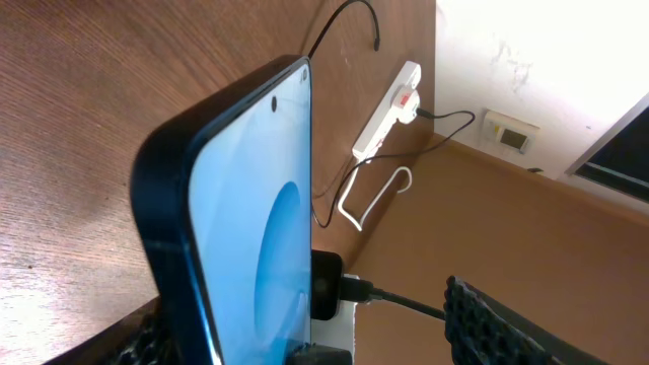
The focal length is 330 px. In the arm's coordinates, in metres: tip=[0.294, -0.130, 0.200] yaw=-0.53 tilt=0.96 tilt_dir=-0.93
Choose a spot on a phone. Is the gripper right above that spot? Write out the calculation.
Phone: at (221, 175)
Going straight down, the gripper lands at: (24, 78)
Offset right in the image ≈ -0.015 m (measured parallel to the ground, though from here the point appears right of the landing spot)
Offset up in the image ≈ 0.056 m (measured parallel to the ground, though from here the point appears below the landing spot)
Image right, in the arm's axes = (cos(yaw), sin(yaw)) = (cos(-0.53), sin(-0.53)) = (0.863, -0.506)
Image up, in the arm's axes = (-sin(yaw), cos(yaw)) = (0.506, 0.863)
Move = offset right * image right + offset up * image up = -0.015 * (0.863, -0.506) + 0.056 * (0.506, 0.863) = (0.015, 0.056) m
Goal = tip + move = (0.294, -0.130) + (0.015, 0.056) = (0.309, -0.074) m
Length of the move = sqrt(0.015^2 + 0.056^2) = 0.058 m
Lined up (within 0.02 m)? 0.058 >= 0.02, so no
